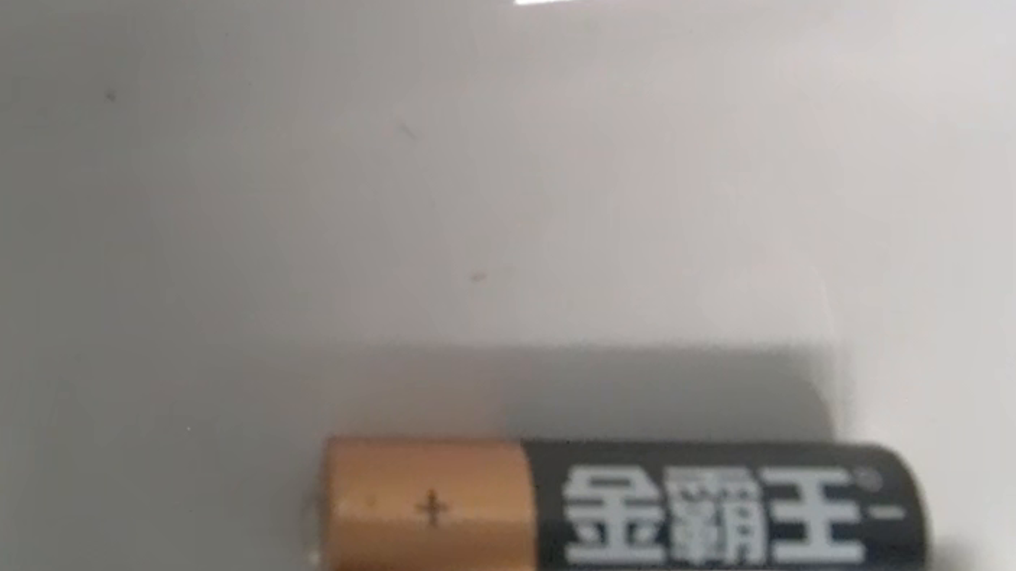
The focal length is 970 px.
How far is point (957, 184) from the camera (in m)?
0.076
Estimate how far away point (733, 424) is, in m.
0.083
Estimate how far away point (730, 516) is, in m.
0.077
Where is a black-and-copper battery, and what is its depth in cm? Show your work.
Pixel: (461, 528)
Edge pixels: (323, 531), (927, 531)
Size in pixels = 927 − 323 = 604 px
True size ≈ 4.8 cm
Depth = focal length × true size / size in pixels = 970 × 4.8 / 604 = 7.7 cm
